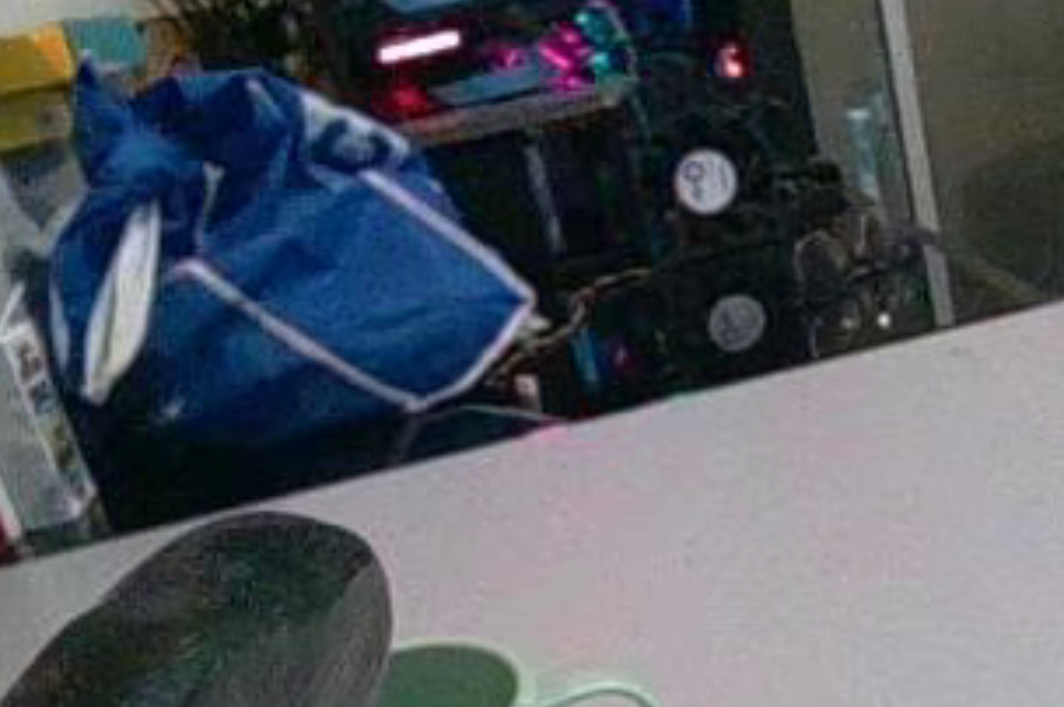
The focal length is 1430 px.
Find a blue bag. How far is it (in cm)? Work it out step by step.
Position in the image: (267, 278)
Endpoints: (54, 253), (509, 270)
Apparent size = sqrt((509 - 54)^2 + (270 - 253)^2) = 455 px
Real size: about 25.7 cm
Depth = focal length * real size / apparent size = 1430 * 25.7 / 455 = 80.8 cm
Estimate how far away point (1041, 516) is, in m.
0.532
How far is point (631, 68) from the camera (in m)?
1.243
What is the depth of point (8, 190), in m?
0.891
